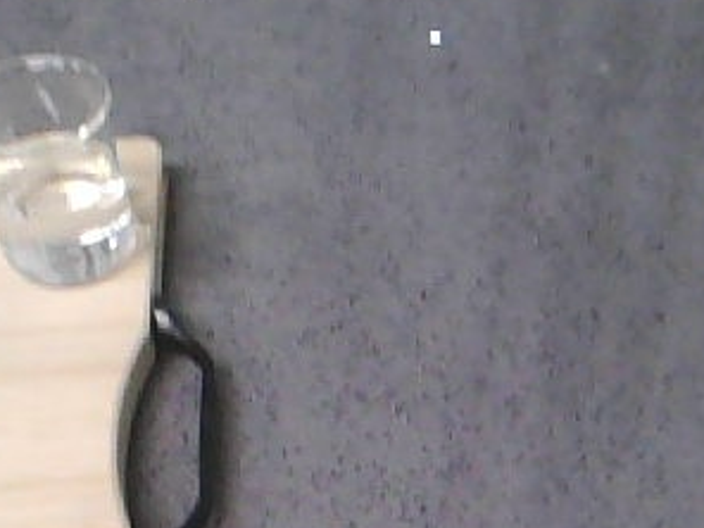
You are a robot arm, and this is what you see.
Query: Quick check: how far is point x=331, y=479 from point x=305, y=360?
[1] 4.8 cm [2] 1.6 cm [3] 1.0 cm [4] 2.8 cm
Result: [1]
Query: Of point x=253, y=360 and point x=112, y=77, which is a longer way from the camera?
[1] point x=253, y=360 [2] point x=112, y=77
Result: [2]
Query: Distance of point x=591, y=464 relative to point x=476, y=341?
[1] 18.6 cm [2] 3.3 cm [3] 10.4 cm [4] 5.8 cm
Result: [4]
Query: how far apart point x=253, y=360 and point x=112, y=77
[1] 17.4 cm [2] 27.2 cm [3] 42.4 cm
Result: [1]
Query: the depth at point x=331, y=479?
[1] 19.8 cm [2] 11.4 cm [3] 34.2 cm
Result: [3]
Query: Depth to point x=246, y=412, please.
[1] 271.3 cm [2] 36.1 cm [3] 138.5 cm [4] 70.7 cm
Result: [2]
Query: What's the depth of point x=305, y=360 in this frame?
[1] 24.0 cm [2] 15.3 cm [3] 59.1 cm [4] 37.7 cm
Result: [4]
